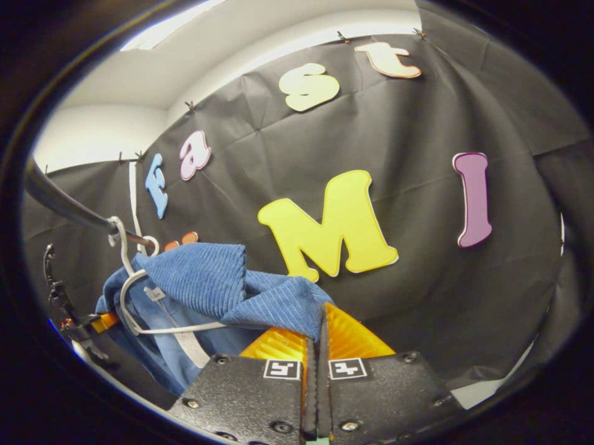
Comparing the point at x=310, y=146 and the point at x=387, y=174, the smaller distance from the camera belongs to the point at x=387, y=174.
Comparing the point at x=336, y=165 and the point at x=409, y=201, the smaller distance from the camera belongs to the point at x=409, y=201.
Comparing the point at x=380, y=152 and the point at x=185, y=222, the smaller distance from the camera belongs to the point at x=380, y=152.
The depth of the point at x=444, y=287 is 0.44 m.
